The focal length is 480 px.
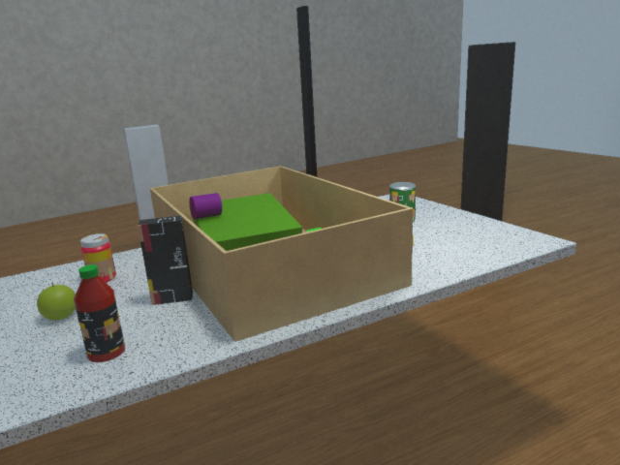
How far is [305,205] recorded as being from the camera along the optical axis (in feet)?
4.494

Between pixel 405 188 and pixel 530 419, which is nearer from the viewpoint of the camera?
pixel 405 188

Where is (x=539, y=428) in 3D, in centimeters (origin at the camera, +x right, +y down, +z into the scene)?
(67.0, 57.6, 145.7)

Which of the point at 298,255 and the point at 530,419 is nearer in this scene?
the point at 298,255

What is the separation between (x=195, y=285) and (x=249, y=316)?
240 millimetres

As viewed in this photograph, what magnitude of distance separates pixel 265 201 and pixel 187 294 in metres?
0.401

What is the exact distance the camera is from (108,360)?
0.811m

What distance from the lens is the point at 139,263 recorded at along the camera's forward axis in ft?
4.036

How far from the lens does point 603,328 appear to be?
195.2cm

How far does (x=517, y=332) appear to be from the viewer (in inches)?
76.87

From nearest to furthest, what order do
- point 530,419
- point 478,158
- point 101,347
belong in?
point 101,347
point 530,419
point 478,158

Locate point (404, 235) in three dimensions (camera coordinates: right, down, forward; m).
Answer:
(0.188, 0.007, 0.983)

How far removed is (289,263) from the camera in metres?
0.864

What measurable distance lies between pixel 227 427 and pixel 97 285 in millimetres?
898

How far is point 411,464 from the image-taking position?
134.4 centimetres

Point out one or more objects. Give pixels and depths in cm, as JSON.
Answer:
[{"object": "jar", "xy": [99, 255], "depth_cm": 109.8}, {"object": "box", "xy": [166, 260], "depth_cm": 97.6}, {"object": "bottle", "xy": [98, 317], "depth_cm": 78.3}]

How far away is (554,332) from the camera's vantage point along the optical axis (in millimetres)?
1941

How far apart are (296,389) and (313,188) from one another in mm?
758
